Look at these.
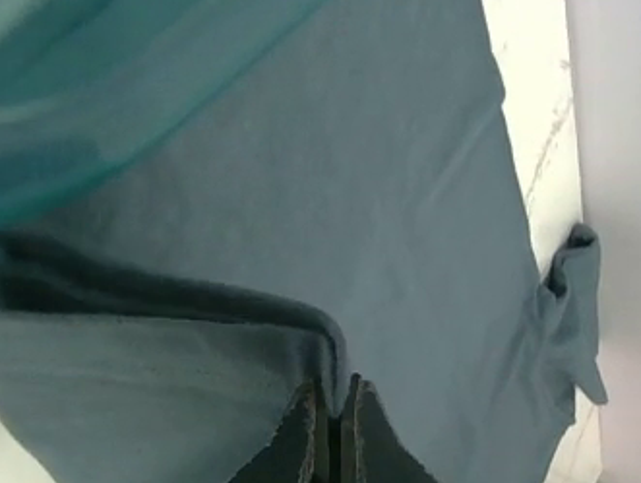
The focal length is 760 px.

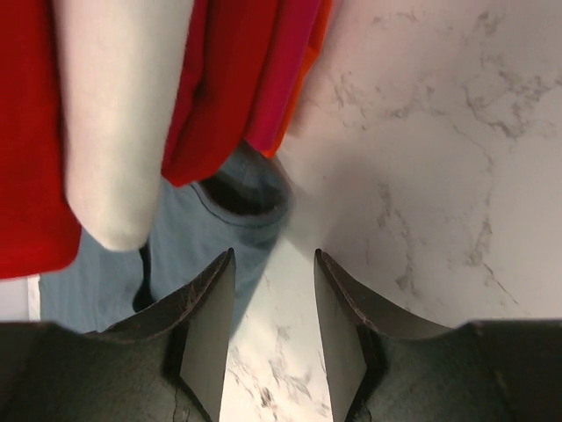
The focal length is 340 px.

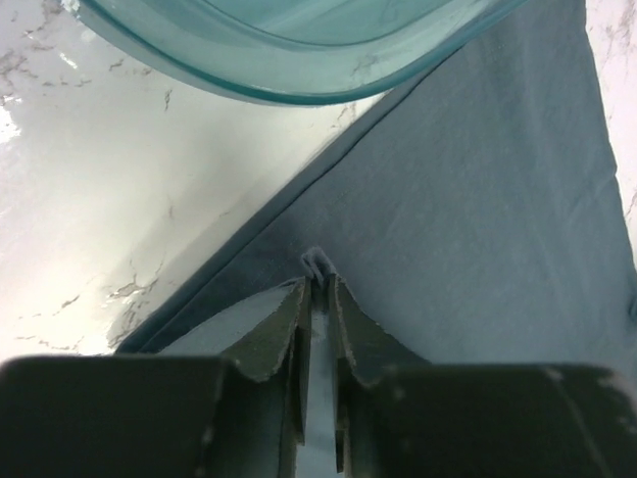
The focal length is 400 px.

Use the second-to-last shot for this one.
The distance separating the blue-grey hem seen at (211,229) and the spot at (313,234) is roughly six centimetres.
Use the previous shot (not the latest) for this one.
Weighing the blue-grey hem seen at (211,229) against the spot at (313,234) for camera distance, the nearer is the spot at (313,234).
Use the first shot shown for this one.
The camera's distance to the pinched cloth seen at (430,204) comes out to thirty-eight centimetres.
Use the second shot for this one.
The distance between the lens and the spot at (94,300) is thirty-eight centimetres.
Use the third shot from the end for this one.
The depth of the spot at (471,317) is forty-six centimetres.
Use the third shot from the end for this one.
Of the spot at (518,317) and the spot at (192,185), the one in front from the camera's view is the spot at (192,185).
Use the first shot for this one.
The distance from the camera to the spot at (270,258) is twenty-nine centimetres.
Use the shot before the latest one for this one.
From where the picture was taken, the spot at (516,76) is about nine centimetres away.
